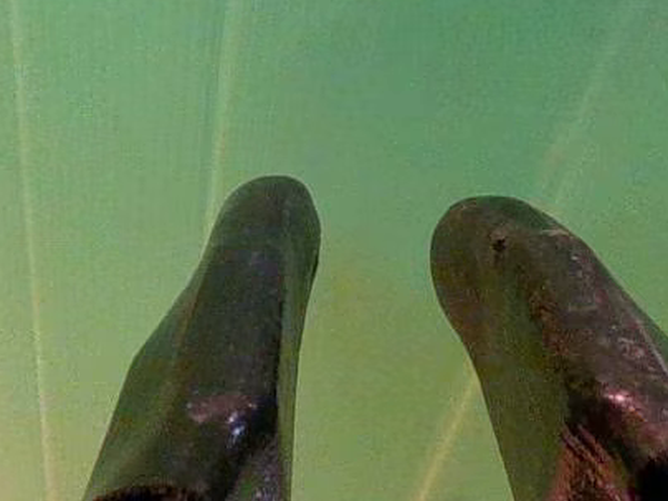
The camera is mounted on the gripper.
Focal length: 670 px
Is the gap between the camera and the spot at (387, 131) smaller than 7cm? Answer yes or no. no
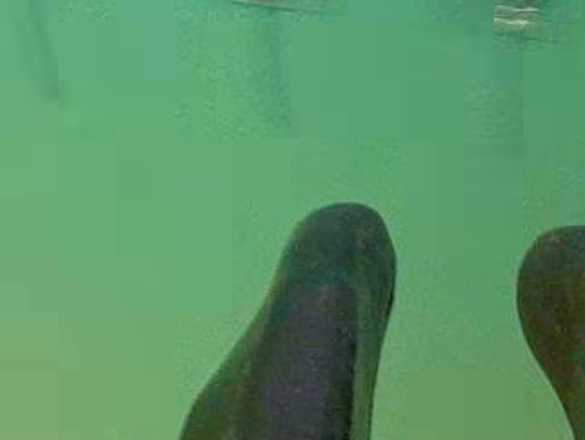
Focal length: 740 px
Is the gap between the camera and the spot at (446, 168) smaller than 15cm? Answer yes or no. no
